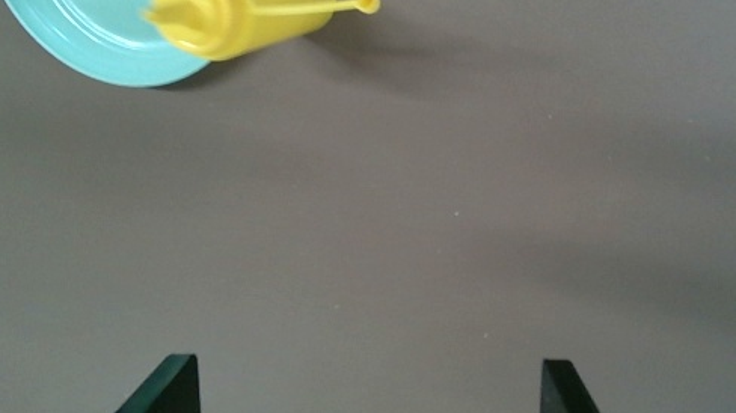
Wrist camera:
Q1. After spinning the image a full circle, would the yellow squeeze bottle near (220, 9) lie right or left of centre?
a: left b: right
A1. a: left

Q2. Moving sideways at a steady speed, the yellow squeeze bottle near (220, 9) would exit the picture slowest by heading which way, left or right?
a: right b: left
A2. a: right

